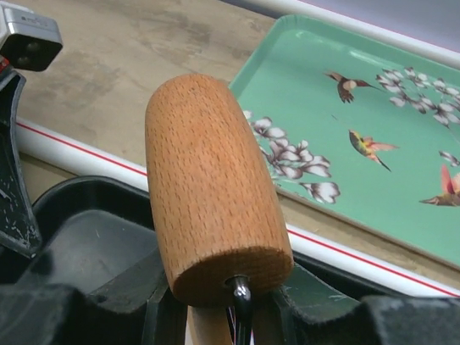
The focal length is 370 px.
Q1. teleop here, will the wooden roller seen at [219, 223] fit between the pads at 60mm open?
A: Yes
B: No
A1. A

